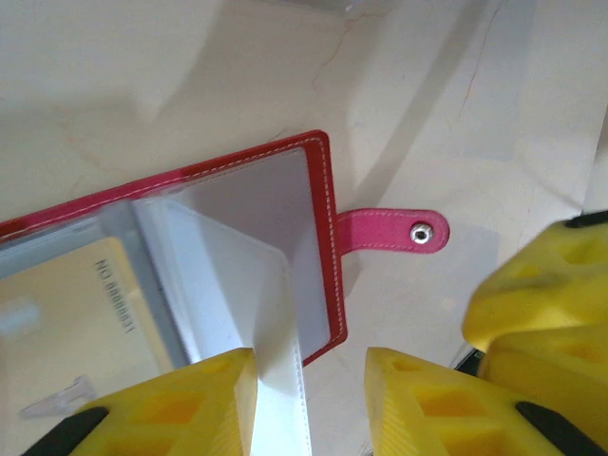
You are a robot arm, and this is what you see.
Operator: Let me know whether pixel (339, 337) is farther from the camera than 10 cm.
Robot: Yes.
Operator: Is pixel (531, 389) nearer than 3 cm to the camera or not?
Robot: No.
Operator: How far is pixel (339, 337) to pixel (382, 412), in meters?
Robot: That's roughly 0.108 m.
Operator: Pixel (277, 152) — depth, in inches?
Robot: About 5.2 in.
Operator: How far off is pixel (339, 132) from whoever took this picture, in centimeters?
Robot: Somewhere near 15.7 cm.
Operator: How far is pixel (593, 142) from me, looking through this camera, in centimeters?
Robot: 40.9 cm or so.
